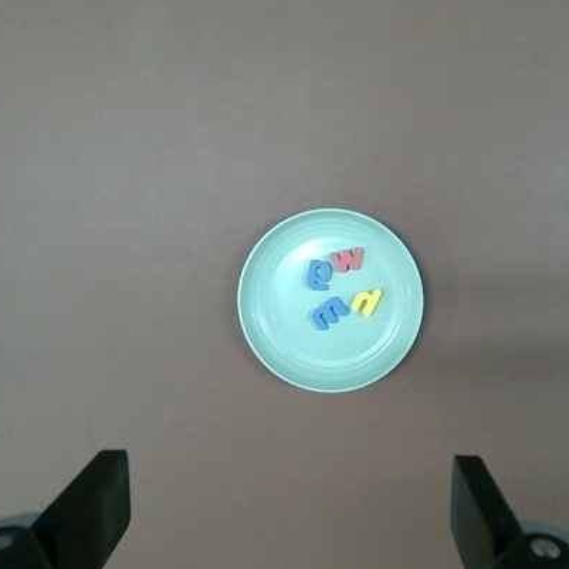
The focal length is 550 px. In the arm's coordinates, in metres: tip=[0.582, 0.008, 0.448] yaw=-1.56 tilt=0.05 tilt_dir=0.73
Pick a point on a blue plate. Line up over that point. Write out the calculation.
Blue plate: pixel (329, 293)
Going straight down, the gripper lands at: (332, 310)
Error right in the picture ~ -0.003 m
Error up in the picture ~ 0.020 m
Picture right, in the arm's axes = (cos(yaw), sin(yaw)) = (cos(-1.56), sin(-1.56)) = (0.011, -1.000)
Picture up, in the arm's axes = (-sin(yaw), cos(yaw)) = (1.000, 0.011)
Move = error right * picture right + error up * picture up = -0.003 * (0.011, -1.000) + 0.020 * (1.000, 0.011) = (0.020, 0.003) m
Target = tip + move = (0.582, 0.008) + (0.020, 0.003) = (0.602, 0.011) m
Distance to move = sqrt(0.020**2 + 0.003**2) = 0.02022 m
Lined up before the move (within 0.02 m)? 0.02022 >= 0.02, so no
